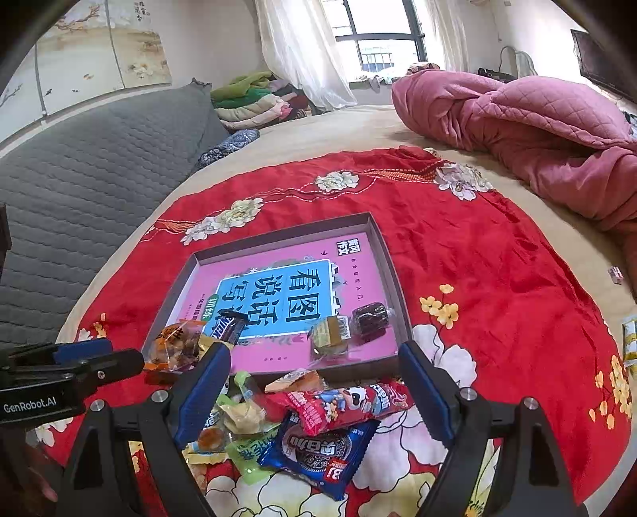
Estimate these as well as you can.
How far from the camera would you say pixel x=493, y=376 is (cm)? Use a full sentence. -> Looking through the camera, pixel x=493, y=376 is about 15.1 cm away.
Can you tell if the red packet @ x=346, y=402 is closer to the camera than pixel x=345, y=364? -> Yep
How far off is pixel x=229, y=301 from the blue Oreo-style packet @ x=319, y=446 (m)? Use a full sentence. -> The segment joining the blue Oreo-style packet @ x=319, y=446 and pixel x=229, y=301 has a length of 0.224 m.
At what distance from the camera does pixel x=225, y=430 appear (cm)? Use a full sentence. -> From the lens, pixel x=225, y=430 is about 16.6 cm away.
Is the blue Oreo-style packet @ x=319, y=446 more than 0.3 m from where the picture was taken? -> Nope
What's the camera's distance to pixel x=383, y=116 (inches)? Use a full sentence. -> From the viewpoint of this photo, pixel x=383, y=116 is 40.6 in away.
